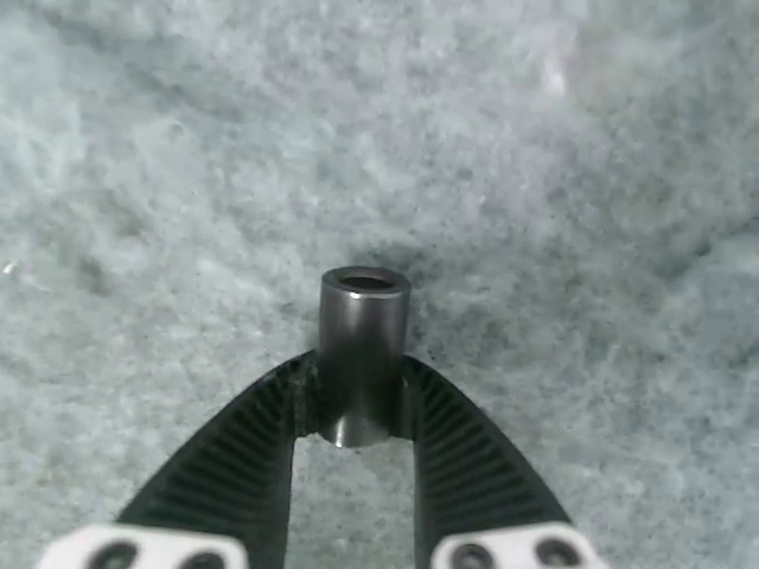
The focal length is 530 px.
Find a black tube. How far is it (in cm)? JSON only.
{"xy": [364, 299], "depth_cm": 10.4}
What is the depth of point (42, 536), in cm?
13.5
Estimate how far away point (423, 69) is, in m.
0.111
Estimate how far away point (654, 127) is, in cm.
11.6
